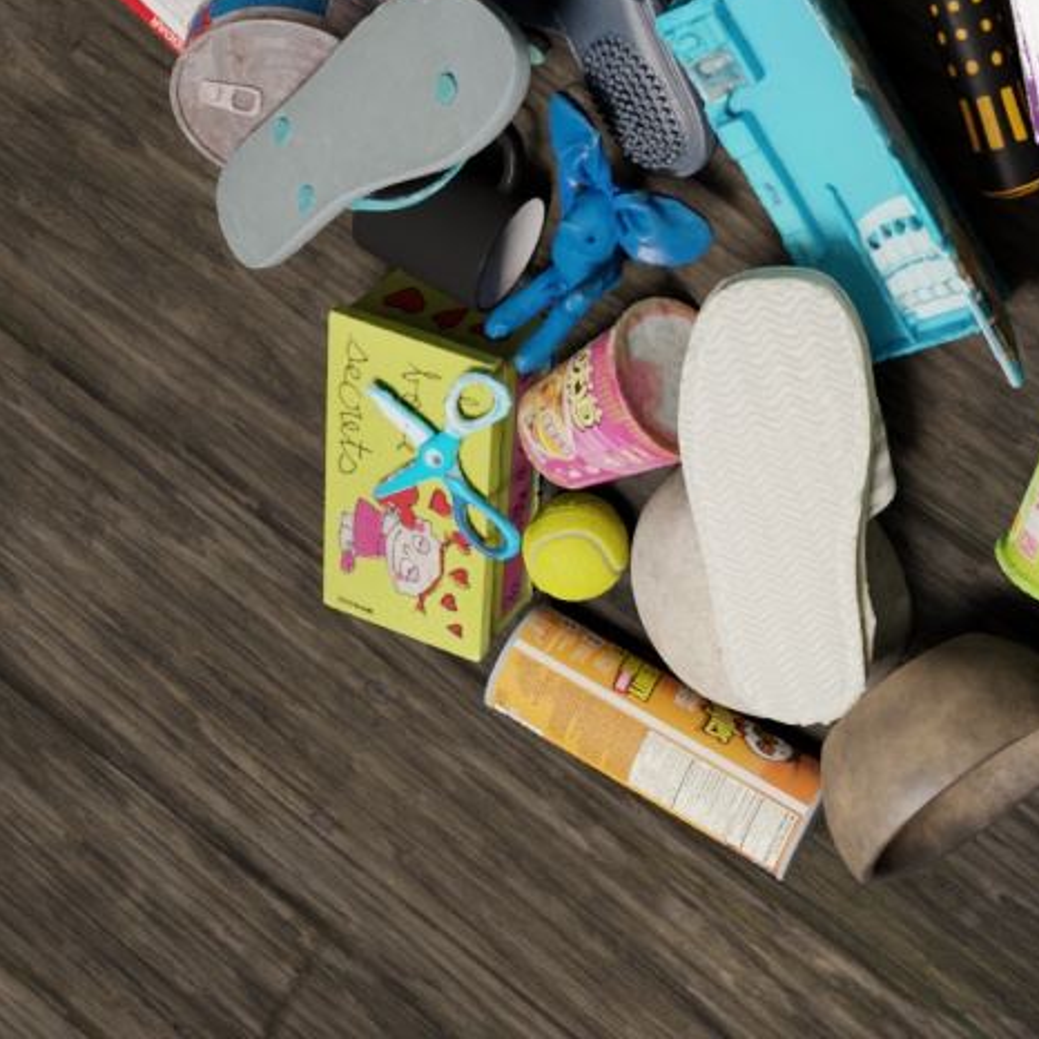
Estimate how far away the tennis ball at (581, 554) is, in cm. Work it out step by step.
Edges: (575, 491), (575, 603)
Actual size across the line of sight ≈ 6.9 cm
Apparent size = 603 − 491 = 112 px
Focal length ≈ 2050 px
Depth = focal length × actual size ÷ apparent size = 2050 × 6.9 ÷ 112 = 126.3 cm
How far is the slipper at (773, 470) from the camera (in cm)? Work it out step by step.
Edges: (747, 270), (836, 721)
Actual size across the line of sight ≈ 25.0 cm
Apparent size = √((836 − 747)² + (721 − 270)²) = 460 px
Depth = focal length × actual size ÷ apparent size = 2050 × 25.0 ÷ 460 = 111.4 cm
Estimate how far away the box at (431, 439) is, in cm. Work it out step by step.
Edges: (434, 289), (426, 644)
Actual size across the line of sight ≈ 22.3 cm
Apparent size = √((434 − 426)² + (644 − 289)²) = 355 px
Depth = focal length × actual size ÷ apparent size = 2050 × 22.3 ÷ 355 = 128.8 cm
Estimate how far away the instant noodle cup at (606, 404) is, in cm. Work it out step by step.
Edges: (642, 299), (642, 474)
Actual size across the line of sight ≈ 10.2 cm
Apparent size = 474 − 299 = 175 px
Depth = focal length × actual size ÷ apparent size = 2050 × 10.2 ÷ 175 = 119.5 cm
